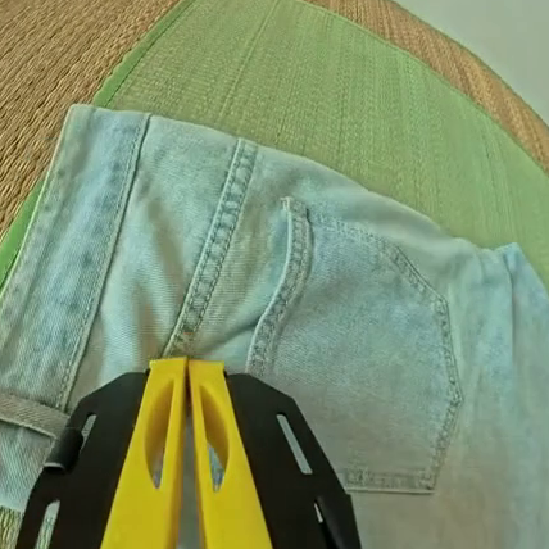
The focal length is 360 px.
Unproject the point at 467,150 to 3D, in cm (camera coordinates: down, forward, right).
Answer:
(-21.4, 55.7, 31.6)

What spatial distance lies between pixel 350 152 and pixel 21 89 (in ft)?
1.169

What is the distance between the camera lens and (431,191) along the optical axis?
46.2cm

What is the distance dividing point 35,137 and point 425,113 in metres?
0.533

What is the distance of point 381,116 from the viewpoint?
0.483 meters

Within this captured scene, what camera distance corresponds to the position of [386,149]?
17.78 inches

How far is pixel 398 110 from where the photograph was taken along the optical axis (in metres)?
0.509

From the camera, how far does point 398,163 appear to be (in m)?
0.451

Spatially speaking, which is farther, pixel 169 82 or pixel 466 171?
pixel 466 171

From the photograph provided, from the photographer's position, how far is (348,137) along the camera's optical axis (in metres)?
0.427

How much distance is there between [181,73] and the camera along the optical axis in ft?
1.227

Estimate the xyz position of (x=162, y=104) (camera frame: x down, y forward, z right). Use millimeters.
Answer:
(-176, 341, -101)

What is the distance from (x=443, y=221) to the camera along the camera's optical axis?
449mm

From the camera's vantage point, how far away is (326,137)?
0.410 metres

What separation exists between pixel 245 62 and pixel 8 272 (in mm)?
368

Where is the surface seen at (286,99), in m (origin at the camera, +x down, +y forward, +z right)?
(-0.206, 0.415, 0.022)

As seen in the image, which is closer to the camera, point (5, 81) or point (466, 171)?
point (5, 81)

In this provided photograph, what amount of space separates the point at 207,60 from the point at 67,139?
0.227 metres

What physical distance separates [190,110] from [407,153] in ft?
0.917

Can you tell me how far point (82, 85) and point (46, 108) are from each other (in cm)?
4.9

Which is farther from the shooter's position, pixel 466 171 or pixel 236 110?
pixel 466 171
